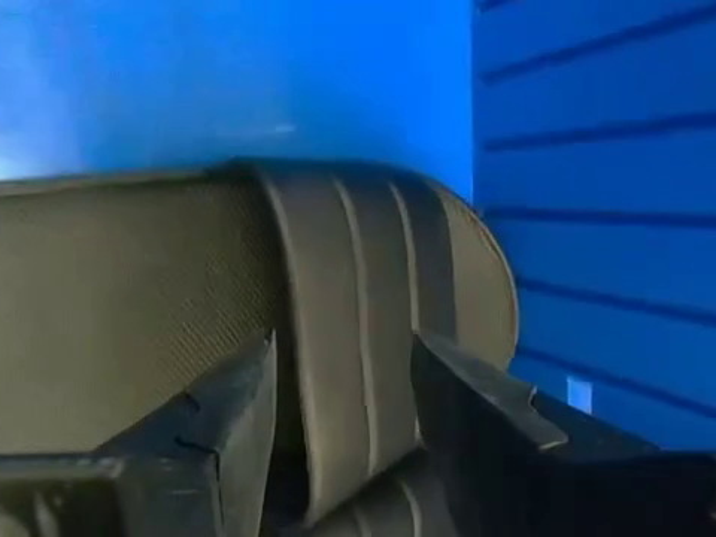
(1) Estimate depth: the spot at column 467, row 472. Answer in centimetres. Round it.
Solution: 8 centimetres.
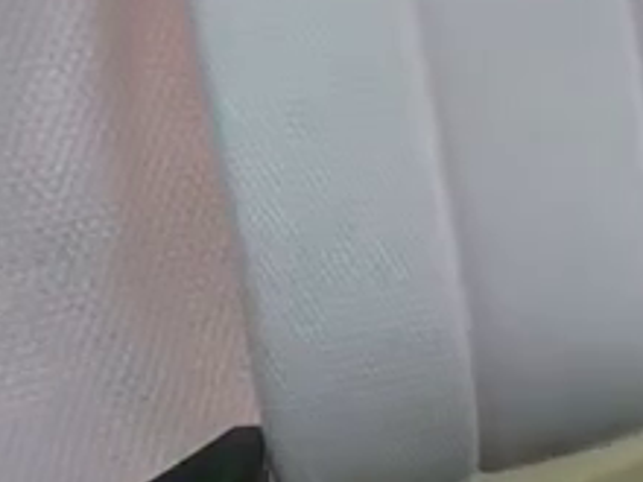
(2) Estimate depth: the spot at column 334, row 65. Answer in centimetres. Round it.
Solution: 10 centimetres.
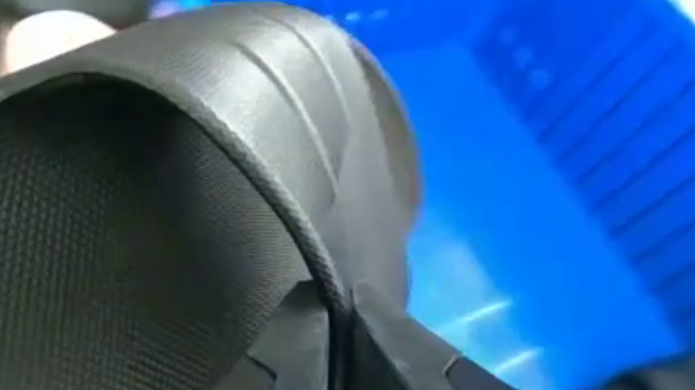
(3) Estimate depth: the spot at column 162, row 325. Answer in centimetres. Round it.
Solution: 13 centimetres.
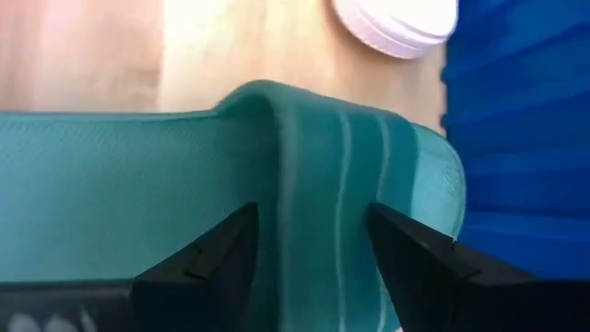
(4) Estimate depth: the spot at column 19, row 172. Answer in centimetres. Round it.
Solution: 9 centimetres.
